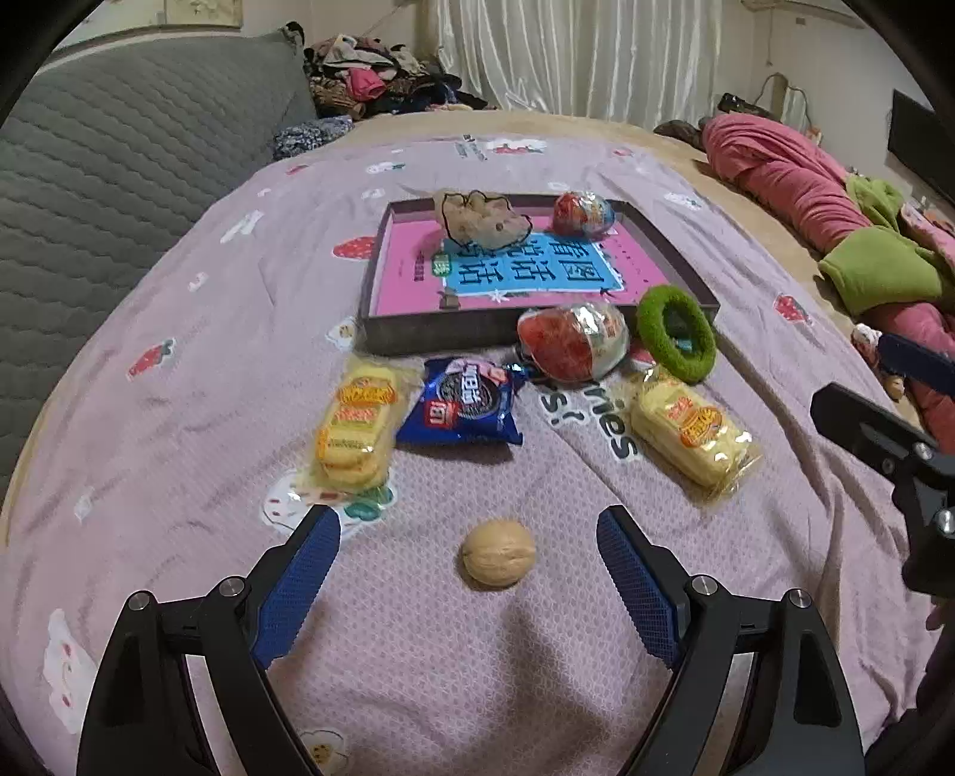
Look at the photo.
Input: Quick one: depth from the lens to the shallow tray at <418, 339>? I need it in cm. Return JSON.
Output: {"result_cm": 27.3}
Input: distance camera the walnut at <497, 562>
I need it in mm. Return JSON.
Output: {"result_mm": 158}
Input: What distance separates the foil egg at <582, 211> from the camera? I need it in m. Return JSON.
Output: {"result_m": 0.350}
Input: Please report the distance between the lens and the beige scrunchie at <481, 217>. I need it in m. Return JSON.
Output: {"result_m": 0.335}
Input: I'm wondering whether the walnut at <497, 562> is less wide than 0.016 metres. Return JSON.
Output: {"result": false}
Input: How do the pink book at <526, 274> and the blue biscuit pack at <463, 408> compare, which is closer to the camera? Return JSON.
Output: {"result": "blue biscuit pack"}
